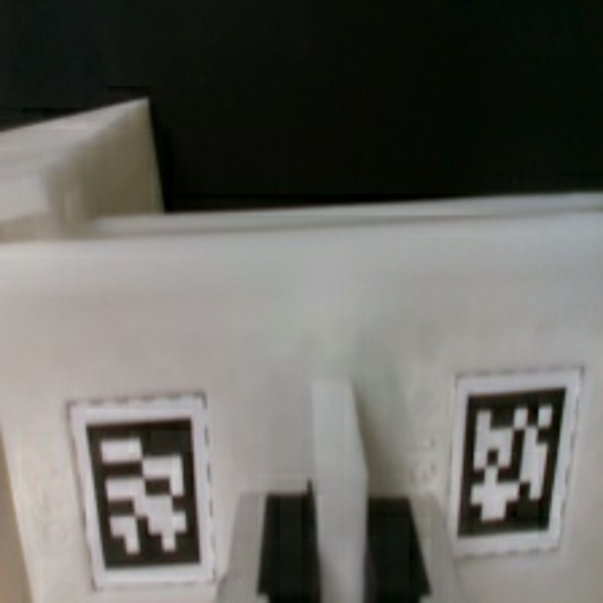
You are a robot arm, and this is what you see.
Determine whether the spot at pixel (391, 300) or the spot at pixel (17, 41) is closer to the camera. The spot at pixel (391, 300).
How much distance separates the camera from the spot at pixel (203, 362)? 7.2 cm.
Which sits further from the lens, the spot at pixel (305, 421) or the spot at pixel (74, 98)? The spot at pixel (74, 98).
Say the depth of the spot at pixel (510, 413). 7.6 cm.
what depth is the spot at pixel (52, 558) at 8.0 cm.
